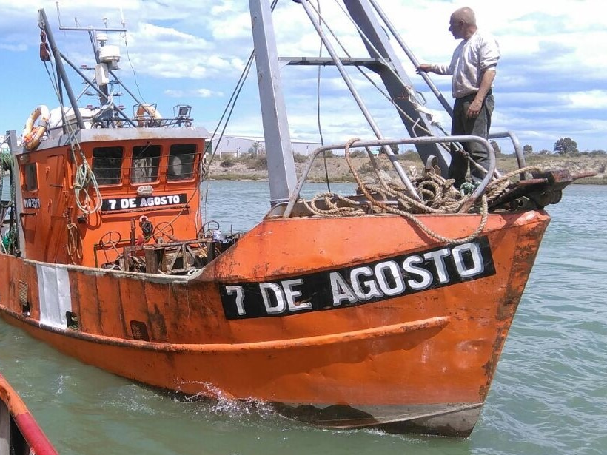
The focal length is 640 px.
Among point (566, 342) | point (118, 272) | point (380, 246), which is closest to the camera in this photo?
point (380, 246)

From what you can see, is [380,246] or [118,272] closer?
[380,246]

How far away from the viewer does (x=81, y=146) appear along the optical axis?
24.6ft

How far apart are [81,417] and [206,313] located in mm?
1733

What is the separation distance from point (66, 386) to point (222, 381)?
2148 mm

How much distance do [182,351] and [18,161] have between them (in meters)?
4.89

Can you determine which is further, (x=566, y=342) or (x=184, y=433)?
(x=566, y=342)

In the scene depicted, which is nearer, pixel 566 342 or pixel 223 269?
pixel 223 269

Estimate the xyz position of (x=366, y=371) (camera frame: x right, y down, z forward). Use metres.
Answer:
(0.50, 1.14, 5.08)

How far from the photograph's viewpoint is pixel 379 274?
4809 mm

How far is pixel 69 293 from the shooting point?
7176 mm

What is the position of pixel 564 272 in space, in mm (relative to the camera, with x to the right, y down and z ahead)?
(5628, 974, 13865)

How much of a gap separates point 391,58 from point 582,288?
25.3 feet

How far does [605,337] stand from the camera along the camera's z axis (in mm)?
8908

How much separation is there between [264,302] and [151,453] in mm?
1603

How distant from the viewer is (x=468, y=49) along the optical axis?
535 centimetres

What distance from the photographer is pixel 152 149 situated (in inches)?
318

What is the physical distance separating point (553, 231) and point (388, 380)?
57.2 feet

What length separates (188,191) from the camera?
8.61 metres

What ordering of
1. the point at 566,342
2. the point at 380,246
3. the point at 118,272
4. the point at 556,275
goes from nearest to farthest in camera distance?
the point at 380,246
the point at 118,272
the point at 566,342
the point at 556,275

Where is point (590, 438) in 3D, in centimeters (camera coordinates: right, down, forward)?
(261, 192, 584)

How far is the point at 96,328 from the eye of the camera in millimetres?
6846

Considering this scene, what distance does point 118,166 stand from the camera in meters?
7.87
